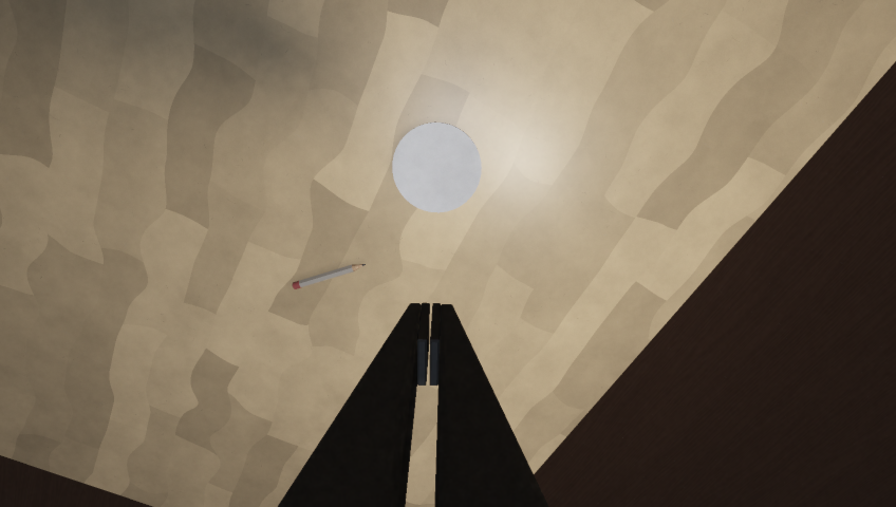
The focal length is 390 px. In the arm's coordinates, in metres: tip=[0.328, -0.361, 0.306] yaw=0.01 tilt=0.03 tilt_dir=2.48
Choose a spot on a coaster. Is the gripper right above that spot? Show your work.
Coaster: pixel (436, 167)
Going straight down, the gripper lands at: (449, 165)
Error right in the picture ~ -0.013 m
Error up in the picture ~ -0.003 m
Picture right, in the arm's axes = (cos(yaw), sin(yaw)) = (cos(0.01), sin(0.01)) = (1.000, 0.010)
Picture up, in the arm's axes = (-sin(yaw), cos(yaw)) = (-0.010, 1.000)
Move = error right * picture right + error up * picture up = -0.013 * (1.000, 0.010) + (-0.003) * (-0.010, 1.000) = (-0.013, -0.003) m
Goal = tip + move = (0.328, -0.361) + (-0.013, -0.003) = (0.315, -0.364) m
Length of the move = sqrt((-0.013)**2 + (-0.003)**2) = 0.013 m
Lined up (within 0.02 m)? 0.013 < 0.02, so yes
